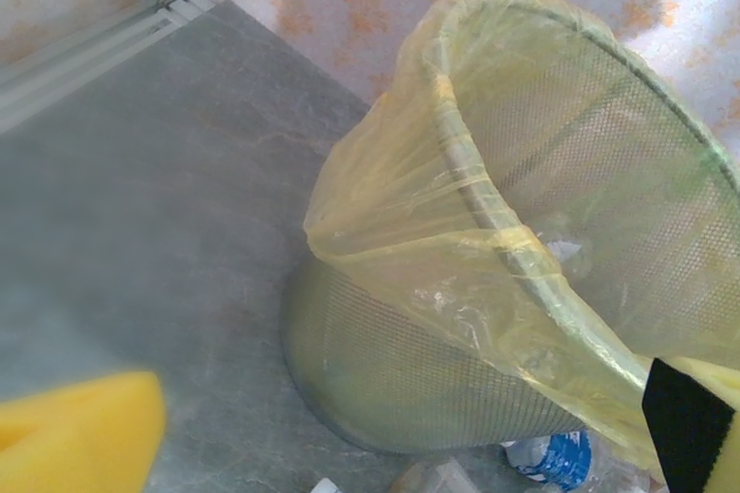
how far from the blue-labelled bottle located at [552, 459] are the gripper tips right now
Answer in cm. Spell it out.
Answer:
Thirty-nine centimetres
